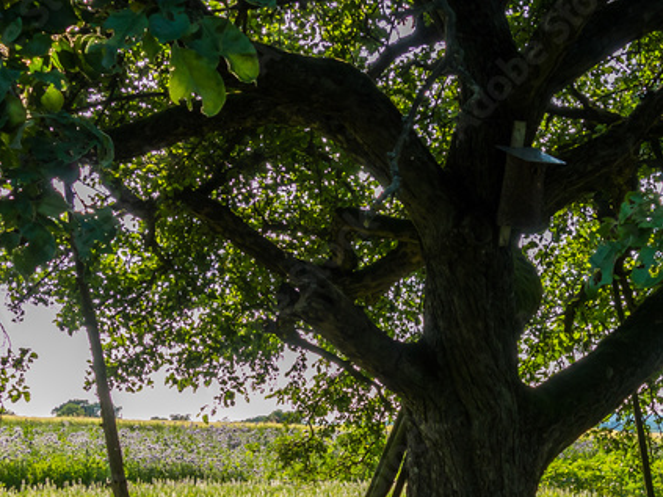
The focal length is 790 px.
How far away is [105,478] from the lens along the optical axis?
1768 centimetres

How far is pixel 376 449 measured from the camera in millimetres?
7505

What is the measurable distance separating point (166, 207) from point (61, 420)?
2653 cm

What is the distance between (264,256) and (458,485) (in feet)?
6.10

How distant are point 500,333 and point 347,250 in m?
1.39

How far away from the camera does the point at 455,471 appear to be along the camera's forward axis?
455cm

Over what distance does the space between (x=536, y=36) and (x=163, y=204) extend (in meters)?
3.26

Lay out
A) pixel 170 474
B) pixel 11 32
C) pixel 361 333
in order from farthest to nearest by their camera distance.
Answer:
pixel 170 474, pixel 361 333, pixel 11 32

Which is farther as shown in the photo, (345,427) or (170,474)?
(170,474)

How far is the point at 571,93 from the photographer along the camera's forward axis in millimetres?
6740

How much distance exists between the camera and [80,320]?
7242 millimetres

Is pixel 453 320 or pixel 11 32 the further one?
pixel 453 320

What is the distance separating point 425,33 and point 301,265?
1.99 m

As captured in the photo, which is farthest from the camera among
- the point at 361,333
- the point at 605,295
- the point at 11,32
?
the point at 605,295

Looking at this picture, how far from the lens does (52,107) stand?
2241 mm

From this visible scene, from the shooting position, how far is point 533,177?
15.2 feet

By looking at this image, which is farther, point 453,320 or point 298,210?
point 298,210

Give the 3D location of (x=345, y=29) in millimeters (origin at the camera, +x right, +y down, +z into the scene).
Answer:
(167, -1859, 7226)

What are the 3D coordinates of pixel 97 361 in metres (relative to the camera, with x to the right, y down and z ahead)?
(-1.56, 0.79, 5.53)

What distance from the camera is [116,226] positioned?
2.05 meters

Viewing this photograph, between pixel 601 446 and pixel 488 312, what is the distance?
13.3ft

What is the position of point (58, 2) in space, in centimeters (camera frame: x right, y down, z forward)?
(-55, -50, 183)

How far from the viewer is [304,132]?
6.98 meters
